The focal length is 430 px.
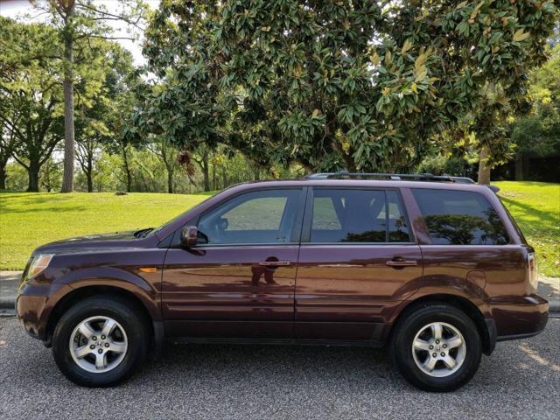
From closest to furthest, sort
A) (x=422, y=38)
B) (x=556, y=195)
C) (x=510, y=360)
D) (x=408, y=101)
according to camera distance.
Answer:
(x=510, y=360)
(x=408, y=101)
(x=422, y=38)
(x=556, y=195)

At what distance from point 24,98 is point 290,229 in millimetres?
31208

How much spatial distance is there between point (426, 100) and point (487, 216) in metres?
2.10

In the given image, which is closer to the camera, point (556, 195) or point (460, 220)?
point (460, 220)

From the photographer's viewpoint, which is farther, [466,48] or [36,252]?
[466,48]

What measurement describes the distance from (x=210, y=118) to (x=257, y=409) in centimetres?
474

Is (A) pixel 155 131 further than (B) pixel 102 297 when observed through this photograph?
Yes

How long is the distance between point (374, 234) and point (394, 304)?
23.5 inches

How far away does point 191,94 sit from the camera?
22.3 feet

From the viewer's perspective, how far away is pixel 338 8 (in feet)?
19.9

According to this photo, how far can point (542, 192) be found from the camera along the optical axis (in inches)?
840

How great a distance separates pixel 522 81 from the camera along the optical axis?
6.13 meters

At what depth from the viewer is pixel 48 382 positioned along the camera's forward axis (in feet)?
11.7

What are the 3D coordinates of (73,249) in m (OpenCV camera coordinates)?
(-1.76, 0.34, 3.66)

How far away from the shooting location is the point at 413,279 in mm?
3482

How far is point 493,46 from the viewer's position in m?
5.12

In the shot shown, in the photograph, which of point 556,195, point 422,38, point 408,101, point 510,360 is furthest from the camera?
point 556,195

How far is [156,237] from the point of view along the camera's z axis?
363cm

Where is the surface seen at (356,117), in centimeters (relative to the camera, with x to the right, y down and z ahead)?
(101, -122, 567)

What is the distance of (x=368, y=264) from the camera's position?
11.4 feet

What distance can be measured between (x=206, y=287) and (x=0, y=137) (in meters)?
38.2

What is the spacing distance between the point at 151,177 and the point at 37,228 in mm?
42571

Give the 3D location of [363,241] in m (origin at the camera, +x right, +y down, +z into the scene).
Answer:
(0.70, 0.27, 3.59)
